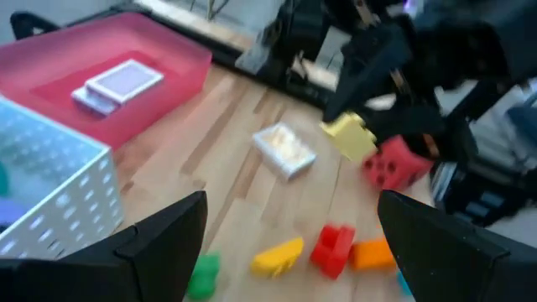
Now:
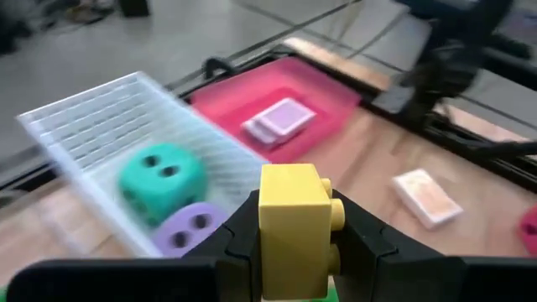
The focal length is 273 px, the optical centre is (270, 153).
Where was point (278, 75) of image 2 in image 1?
[120, 34]
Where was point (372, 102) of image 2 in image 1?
[235, 63]
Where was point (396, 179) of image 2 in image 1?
[256, 136]
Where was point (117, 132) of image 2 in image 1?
out of view
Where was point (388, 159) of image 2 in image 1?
[251, 118]
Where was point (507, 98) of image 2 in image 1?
hidden
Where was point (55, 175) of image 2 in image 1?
out of view
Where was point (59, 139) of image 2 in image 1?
out of view
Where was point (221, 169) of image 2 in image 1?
[19, 149]
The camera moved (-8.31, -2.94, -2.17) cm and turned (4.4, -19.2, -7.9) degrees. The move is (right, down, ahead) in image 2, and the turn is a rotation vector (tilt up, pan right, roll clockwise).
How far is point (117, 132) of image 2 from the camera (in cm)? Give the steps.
Same point in image 1: out of view, so can't triangulate
Estimated depth: about 39.6 cm
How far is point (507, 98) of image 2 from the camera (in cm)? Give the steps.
Same point in image 1: hidden, so can't triangulate
Estimated depth: about 225.6 cm
